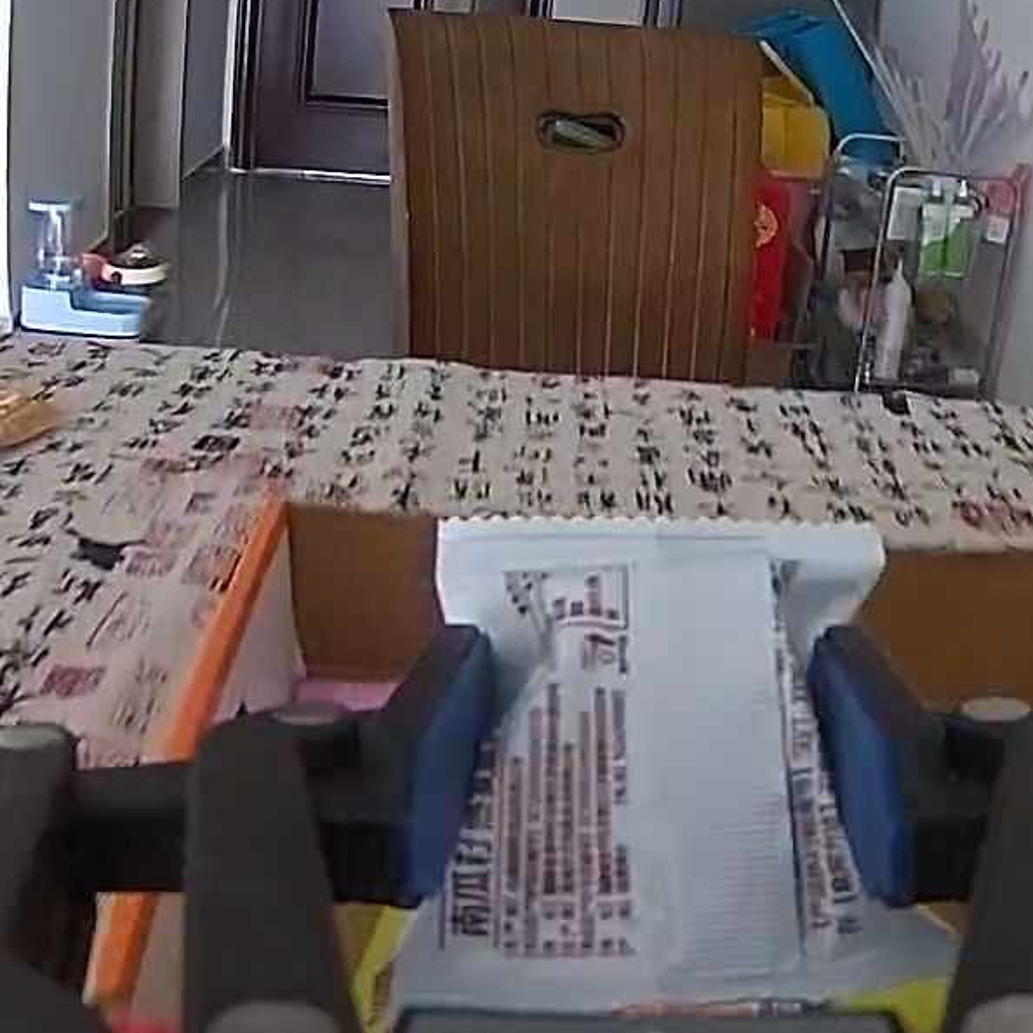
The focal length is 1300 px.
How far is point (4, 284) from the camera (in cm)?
268.0
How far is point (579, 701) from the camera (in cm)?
13.4
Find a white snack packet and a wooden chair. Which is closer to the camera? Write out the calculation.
White snack packet: pixel (644, 748), depth ≈ 13.2 cm
Wooden chair: pixel (574, 192), depth ≈ 129.2 cm
Compare the depths: 13.2 < 129.2
Answer: white snack packet
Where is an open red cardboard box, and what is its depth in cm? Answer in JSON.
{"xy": [1018, 592], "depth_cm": 44.6}
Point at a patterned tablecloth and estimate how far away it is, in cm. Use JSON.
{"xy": [583, 418], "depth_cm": 71.0}
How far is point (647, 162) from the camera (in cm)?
132.2
